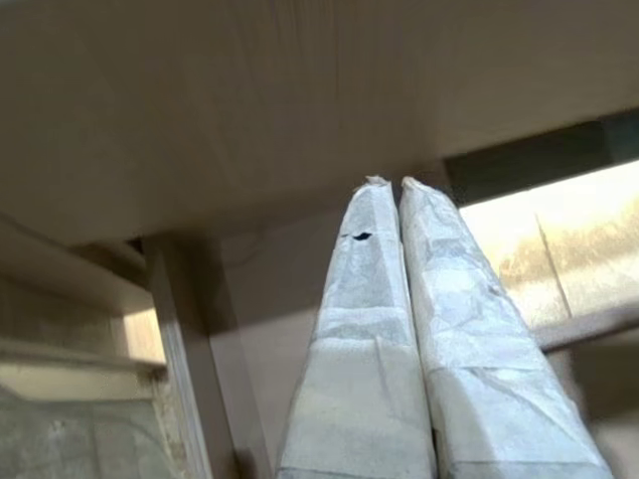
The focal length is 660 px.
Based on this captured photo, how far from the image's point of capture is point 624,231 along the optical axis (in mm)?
696

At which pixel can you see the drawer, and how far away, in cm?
[631, 236], 69.9 cm

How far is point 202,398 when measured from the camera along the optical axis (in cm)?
57.5

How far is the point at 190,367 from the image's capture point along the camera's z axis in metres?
0.562

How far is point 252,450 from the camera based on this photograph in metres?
0.614

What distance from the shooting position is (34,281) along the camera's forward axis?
1.714 ft

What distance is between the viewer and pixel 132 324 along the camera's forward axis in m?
0.688

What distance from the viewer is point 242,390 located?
2.063 feet

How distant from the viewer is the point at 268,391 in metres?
0.629
